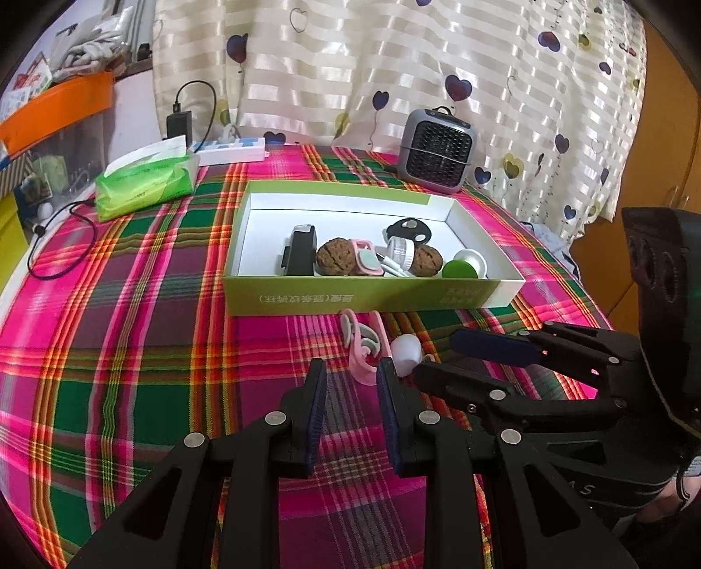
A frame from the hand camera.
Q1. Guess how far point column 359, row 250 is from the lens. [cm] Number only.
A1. 21

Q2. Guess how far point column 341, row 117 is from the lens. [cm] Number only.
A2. 46

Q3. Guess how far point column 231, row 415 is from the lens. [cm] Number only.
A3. 12

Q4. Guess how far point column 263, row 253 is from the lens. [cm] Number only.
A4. 22

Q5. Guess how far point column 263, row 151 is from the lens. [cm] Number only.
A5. 37

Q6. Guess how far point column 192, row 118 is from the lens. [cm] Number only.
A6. 36

